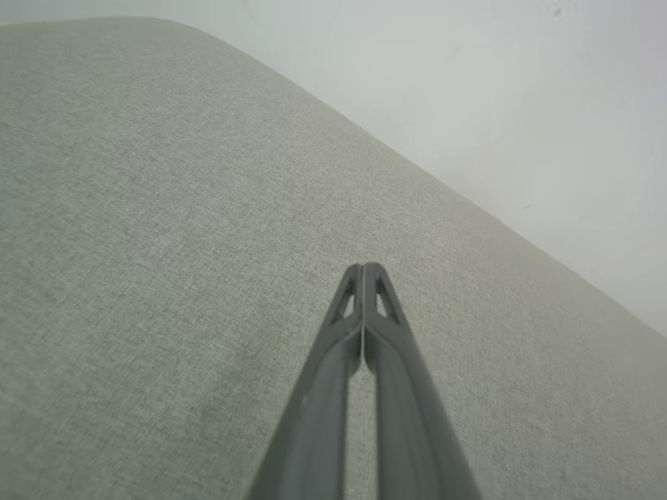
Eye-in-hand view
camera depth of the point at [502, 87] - 0.50 meters
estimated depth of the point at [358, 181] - 0.30 meters
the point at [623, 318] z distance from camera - 0.44 meters
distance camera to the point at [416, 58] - 0.51 meters
